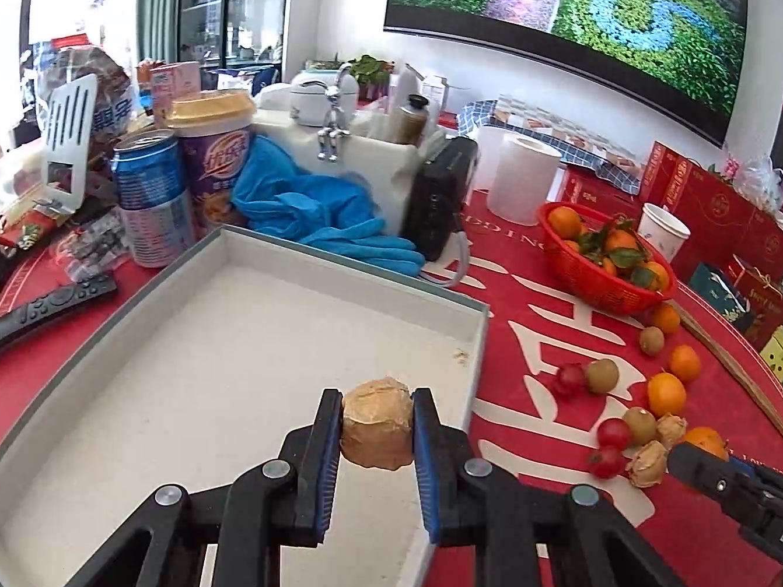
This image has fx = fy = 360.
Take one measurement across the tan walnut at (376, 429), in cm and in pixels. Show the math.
Physical size ≈ 2.9 cm
Edge pixels: (376, 379), (377, 468)
Size in the image = √((377 − 376)² + (468 − 379)²) = 89 px
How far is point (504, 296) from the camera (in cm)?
29.6
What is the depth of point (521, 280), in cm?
31.9
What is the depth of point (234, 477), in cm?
15.6
